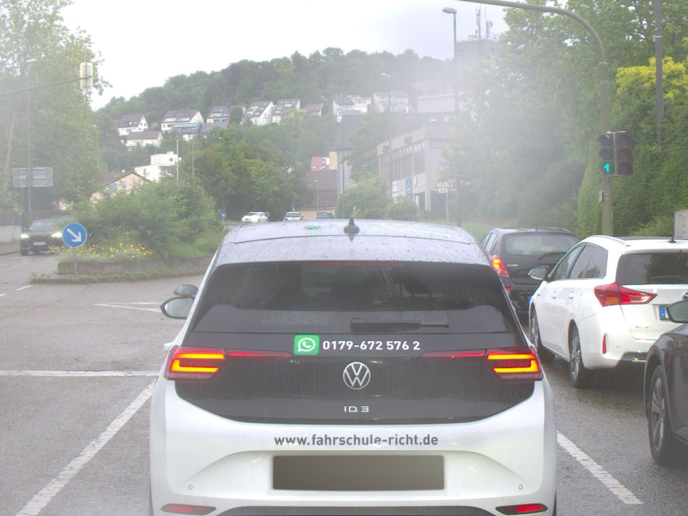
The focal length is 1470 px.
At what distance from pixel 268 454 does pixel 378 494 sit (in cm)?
46

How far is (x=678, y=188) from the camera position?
30905 millimetres

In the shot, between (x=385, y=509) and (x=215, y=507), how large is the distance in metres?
0.68

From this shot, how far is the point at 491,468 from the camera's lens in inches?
230

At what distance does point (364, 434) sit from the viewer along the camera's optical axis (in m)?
5.81

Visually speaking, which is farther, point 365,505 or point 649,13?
point 649,13

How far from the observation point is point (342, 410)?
5.85m

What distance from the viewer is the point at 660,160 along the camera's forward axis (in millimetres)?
32121

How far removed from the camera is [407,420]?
5846mm

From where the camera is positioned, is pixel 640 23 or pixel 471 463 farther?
pixel 640 23

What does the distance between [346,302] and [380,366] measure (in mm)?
295

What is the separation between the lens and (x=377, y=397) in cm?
587

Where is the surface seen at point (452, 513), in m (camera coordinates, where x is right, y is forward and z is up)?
(0.43, 5.81, -1.00)

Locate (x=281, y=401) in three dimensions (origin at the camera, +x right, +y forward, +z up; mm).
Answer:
(-248, 5862, -568)

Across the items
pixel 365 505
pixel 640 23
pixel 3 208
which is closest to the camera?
pixel 365 505

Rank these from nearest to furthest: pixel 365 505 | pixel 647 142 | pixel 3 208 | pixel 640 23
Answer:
pixel 365 505, pixel 647 142, pixel 640 23, pixel 3 208

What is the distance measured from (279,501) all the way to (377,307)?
2.80ft

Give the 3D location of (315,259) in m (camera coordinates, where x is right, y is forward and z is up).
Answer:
(-0.11, 5.89, 0.00)

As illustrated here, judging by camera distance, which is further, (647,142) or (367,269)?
(647,142)

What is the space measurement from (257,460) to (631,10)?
164ft

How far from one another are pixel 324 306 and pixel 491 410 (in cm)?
78

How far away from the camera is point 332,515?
580 centimetres

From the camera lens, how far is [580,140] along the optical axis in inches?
1747
